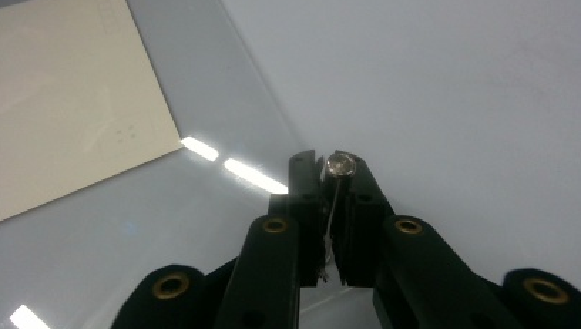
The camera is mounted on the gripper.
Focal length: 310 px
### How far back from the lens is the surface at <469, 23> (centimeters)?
Roughly 20.4 centimeters.

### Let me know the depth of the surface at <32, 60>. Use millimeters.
The camera is 197 millimeters from the surface at <32, 60>.

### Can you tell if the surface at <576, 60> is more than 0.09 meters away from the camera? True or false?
True

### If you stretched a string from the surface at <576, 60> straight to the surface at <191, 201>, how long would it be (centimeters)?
23.1 centimeters

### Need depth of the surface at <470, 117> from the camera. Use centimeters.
I'd estimate 16.1 centimeters.

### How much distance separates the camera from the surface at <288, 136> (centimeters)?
15.8 centimeters or so.

